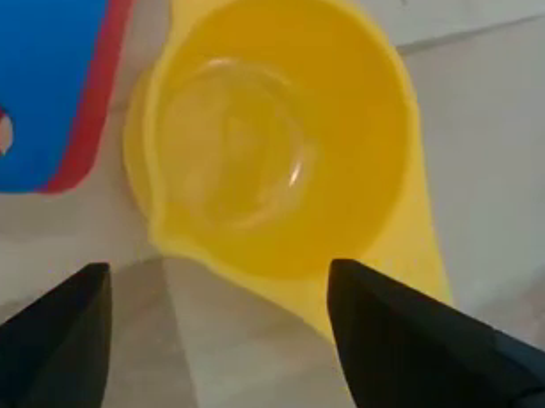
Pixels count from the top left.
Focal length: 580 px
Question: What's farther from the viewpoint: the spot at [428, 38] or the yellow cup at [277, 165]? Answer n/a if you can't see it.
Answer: the spot at [428, 38]

